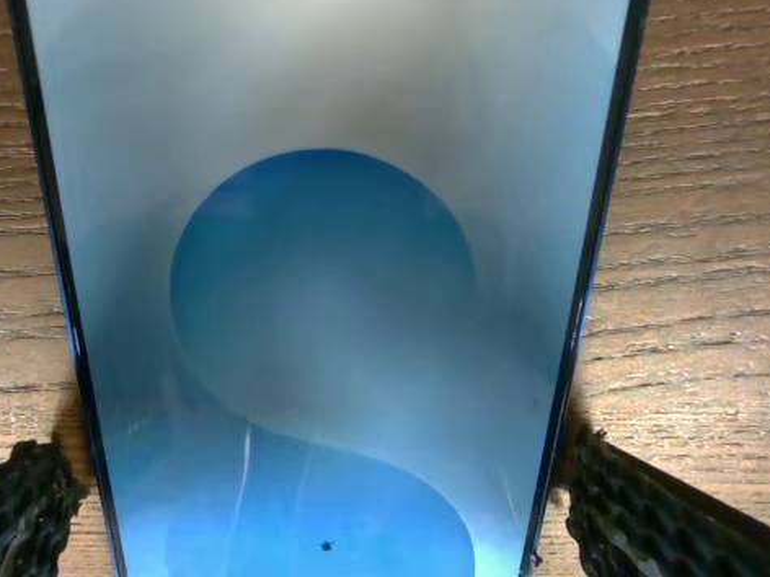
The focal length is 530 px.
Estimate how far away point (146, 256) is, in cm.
7.9
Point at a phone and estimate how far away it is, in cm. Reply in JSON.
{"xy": [327, 154], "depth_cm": 7.4}
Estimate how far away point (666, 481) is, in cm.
7.7
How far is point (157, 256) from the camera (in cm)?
7.9
